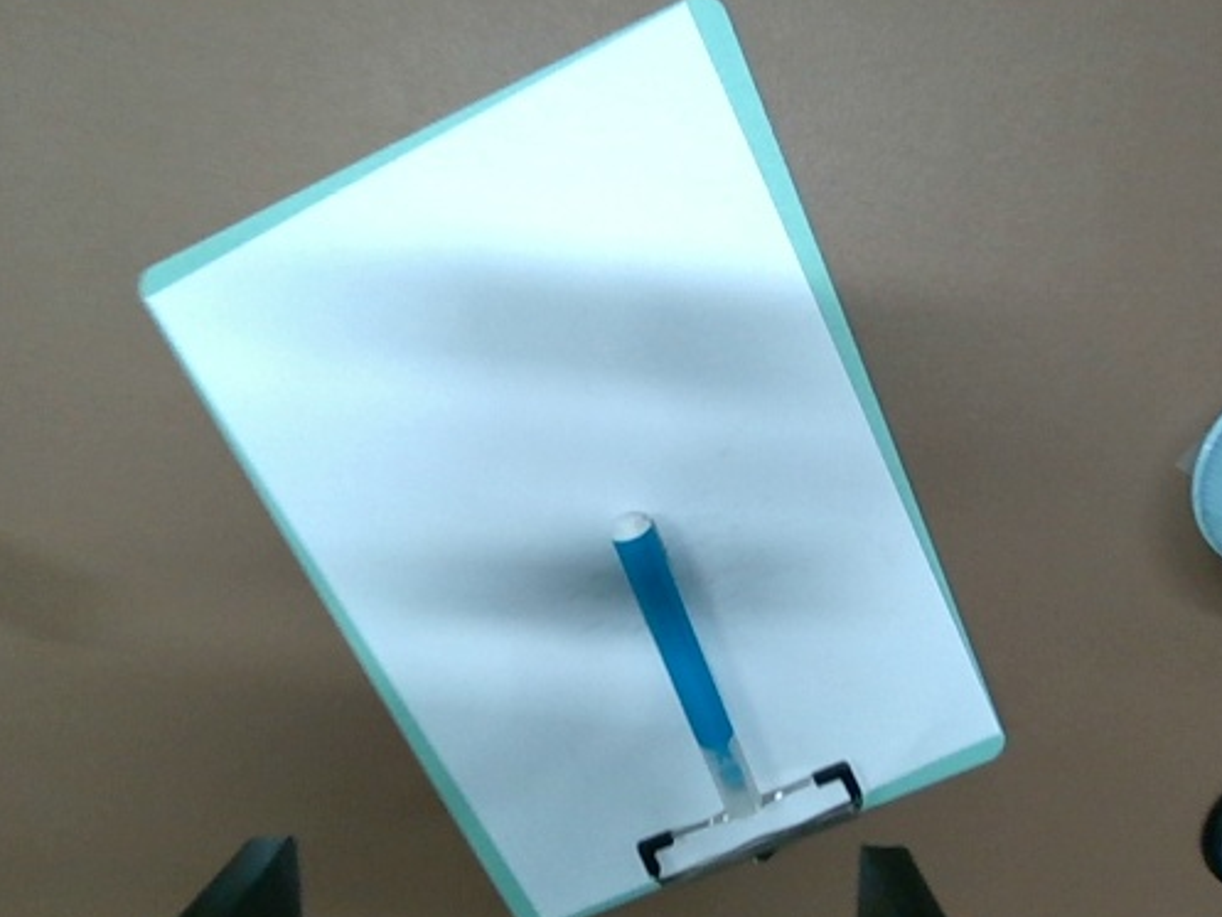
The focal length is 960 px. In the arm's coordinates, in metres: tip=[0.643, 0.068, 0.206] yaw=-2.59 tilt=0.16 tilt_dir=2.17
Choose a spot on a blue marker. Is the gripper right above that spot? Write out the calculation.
Blue marker: at (635, 537)
Spot straight below the gripper: (611, 541)
Error right in the image ≈ 0.009 m
Error up in the image ≈ 0.003 m
Image right, in the arm's axes = (cos(yaw), sin(yaw)) = (cos(-2.59), sin(-2.59)) = (-0.852, -0.524)
Image up, in the arm's axes = (-sin(yaw), cos(yaw)) = (0.524, -0.852)
Move = error right × image right + error up × image up = 0.009 × (-0.852, -0.524) + 0.003 × (0.524, -0.852) = (-0.006, -0.007) m
Target = tip + move = (0.643, 0.068) + (-0.006, -0.007) = (0.637, 0.061) m
Distance to move = √((-0.006)² + (-0.007)²) = 0.009 m
Lined up (within 0.02 m)? 0.009 < 0.02, so yes
